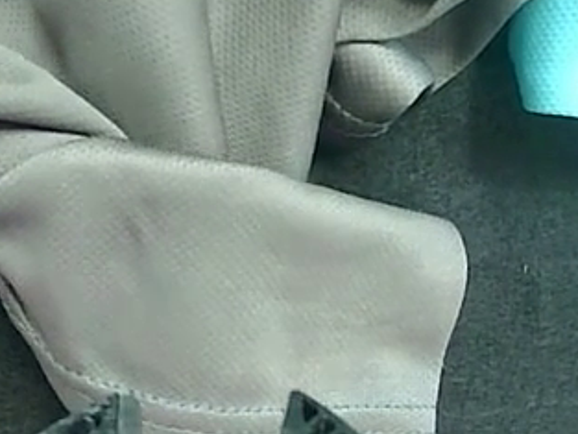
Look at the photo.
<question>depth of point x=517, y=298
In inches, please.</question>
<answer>Roughly 8.8 inches from the viewpoint.</answer>
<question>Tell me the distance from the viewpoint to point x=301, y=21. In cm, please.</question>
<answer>Approximately 16.2 centimeters.</answer>
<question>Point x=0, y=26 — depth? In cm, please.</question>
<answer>Approximately 16.5 centimeters.</answer>
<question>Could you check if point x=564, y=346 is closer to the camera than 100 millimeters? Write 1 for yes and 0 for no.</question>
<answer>0</answer>
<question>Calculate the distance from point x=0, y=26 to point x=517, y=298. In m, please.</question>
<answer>They're about 0.142 meters apart.</answer>
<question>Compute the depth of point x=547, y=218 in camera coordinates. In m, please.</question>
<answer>Approximately 0.223 meters.</answer>
